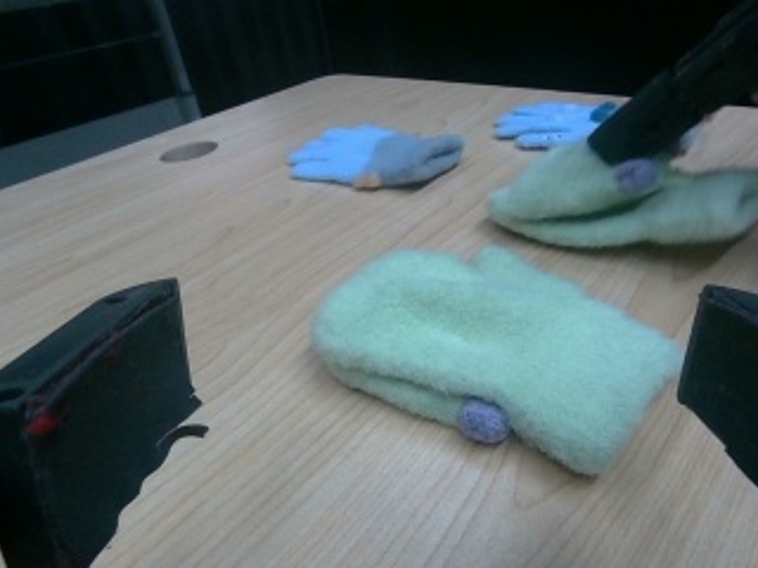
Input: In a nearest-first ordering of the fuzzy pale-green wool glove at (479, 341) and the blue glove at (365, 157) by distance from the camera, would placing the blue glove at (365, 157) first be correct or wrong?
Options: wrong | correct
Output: wrong
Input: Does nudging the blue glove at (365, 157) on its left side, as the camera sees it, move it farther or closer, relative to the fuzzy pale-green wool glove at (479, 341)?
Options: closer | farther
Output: closer
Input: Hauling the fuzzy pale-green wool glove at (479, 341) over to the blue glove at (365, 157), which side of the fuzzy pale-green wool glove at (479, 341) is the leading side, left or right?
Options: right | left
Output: left
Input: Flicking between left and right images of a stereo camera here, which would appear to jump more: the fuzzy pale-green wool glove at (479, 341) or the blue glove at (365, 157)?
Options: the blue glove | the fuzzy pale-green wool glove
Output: the fuzzy pale-green wool glove
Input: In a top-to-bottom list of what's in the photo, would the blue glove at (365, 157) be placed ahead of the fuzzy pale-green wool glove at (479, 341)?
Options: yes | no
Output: yes
